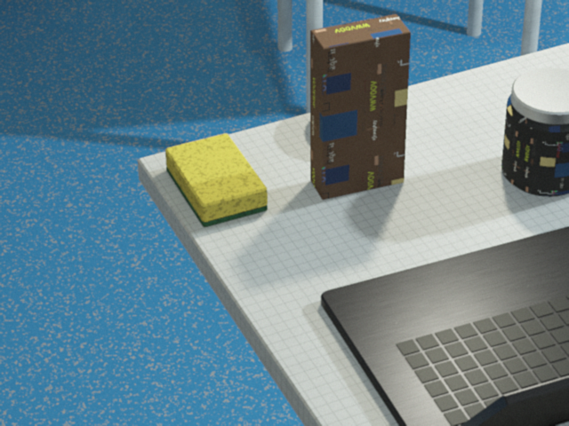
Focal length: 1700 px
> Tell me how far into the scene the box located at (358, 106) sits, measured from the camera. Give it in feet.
Roughly 5.4 feet from the viewpoint.
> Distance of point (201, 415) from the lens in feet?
8.3 feet.
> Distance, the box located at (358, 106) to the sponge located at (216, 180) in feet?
~0.5 feet
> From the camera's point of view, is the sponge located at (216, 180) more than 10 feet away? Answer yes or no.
no
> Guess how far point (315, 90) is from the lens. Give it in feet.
Point (315, 90) sits about 5.4 feet away.
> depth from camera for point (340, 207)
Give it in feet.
Roughly 5.5 feet.
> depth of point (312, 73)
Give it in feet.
5.3 feet or so.
